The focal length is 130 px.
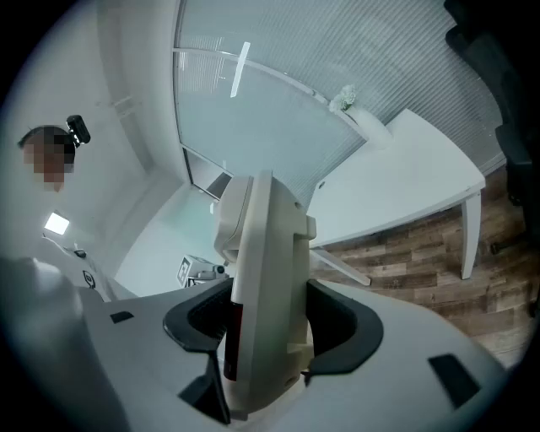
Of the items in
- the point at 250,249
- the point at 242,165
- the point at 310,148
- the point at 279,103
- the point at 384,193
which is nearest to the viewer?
the point at 250,249

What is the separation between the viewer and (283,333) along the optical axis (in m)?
0.071

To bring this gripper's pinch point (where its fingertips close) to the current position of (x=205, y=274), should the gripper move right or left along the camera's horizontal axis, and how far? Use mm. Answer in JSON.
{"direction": "left", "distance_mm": 132}

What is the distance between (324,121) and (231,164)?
89.5 cm

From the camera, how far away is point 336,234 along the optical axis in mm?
435

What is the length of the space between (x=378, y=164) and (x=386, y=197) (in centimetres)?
17.9

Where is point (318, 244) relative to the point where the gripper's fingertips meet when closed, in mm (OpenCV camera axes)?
(208, 71, 408)

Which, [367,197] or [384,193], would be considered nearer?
[384,193]

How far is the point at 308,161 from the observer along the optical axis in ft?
2.806

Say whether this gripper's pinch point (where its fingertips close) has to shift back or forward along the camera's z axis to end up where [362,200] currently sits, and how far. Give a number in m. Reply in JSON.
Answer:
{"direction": "forward", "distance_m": 0.288}

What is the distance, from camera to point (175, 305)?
0.049 m

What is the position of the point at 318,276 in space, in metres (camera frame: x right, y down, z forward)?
(0.501, 0.647, 1.226)

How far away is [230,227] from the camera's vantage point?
0.295 feet

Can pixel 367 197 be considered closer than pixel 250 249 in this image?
No

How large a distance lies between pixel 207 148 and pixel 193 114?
348 mm

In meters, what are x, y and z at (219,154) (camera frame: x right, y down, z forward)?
(-0.500, -0.589, 1.130)

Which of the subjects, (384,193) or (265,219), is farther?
(384,193)

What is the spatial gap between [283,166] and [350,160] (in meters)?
0.506

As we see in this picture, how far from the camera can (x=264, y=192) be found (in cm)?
9.5

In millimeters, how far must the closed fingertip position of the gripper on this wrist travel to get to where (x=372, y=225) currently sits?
348

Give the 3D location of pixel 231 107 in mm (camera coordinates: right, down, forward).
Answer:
(-278, -760, 722)

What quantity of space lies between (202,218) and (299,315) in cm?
197.4

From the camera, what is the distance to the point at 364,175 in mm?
441

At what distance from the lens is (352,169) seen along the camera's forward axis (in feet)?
1.844

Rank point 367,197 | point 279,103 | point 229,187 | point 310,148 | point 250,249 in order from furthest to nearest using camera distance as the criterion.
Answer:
point 310,148, point 279,103, point 367,197, point 229,187, point 250,249

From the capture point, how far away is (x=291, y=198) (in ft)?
0.345

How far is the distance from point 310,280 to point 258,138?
99.3 centimetres
